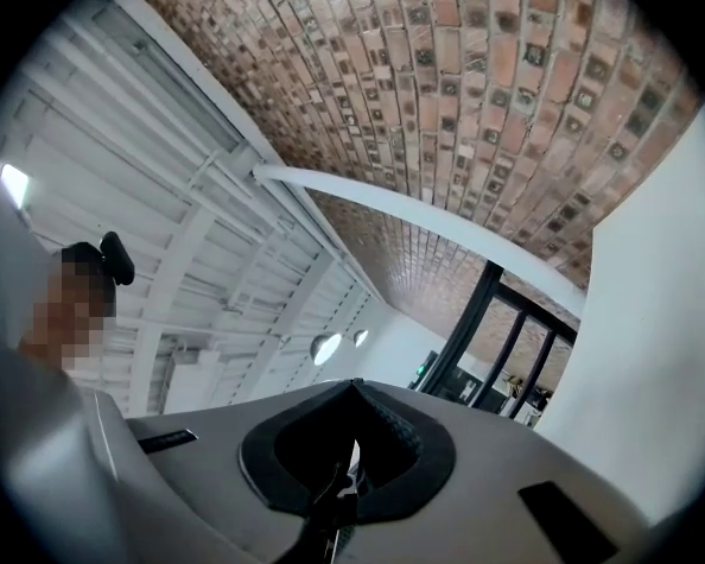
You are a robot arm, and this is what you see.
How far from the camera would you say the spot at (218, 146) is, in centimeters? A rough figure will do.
127 centimeters

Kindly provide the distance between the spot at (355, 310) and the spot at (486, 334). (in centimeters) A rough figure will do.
404 centimeters

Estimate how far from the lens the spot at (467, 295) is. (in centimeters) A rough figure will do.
155 centimeters

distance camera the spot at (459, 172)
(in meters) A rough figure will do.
0.58 meters

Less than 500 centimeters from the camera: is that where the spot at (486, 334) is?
Yes

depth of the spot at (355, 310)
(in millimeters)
5796 millimeters

